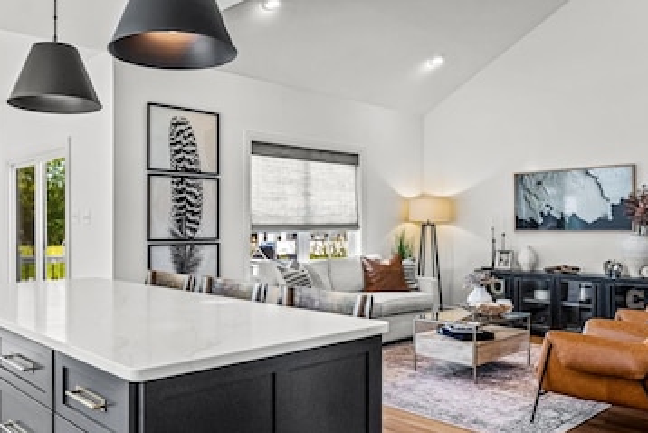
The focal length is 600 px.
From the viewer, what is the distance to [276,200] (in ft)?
20.7

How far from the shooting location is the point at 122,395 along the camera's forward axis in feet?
4.50

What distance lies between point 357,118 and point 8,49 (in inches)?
150

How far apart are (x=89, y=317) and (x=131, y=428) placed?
0.75m

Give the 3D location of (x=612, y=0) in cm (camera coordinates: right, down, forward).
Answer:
(284, -215, 663)

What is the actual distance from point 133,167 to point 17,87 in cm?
238

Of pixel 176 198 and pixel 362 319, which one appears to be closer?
pixel 362 319

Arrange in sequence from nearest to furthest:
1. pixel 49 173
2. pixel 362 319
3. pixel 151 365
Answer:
pixel 151 365, pixel 362 319, pixel 49 173

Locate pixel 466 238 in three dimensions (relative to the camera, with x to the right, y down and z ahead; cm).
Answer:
(170, 28, 774)

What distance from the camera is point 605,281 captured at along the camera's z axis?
6316mm

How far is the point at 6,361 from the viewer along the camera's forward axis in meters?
1.91

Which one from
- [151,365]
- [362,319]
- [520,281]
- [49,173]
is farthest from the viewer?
[520,281]

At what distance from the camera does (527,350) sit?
5.51 meters

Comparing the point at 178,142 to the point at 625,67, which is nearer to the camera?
the point at 178,142

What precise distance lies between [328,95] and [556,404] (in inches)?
158

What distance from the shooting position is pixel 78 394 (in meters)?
1.52

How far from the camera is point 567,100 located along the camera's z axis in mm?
6947

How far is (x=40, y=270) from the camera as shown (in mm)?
6011

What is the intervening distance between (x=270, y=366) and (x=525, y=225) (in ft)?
19.8

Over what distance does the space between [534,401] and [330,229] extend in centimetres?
337

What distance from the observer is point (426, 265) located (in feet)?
26.1

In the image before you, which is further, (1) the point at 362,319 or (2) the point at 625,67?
(2) the point at 625,67

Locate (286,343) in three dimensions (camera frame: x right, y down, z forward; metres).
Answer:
(-0.11, 0.35, 1.65)
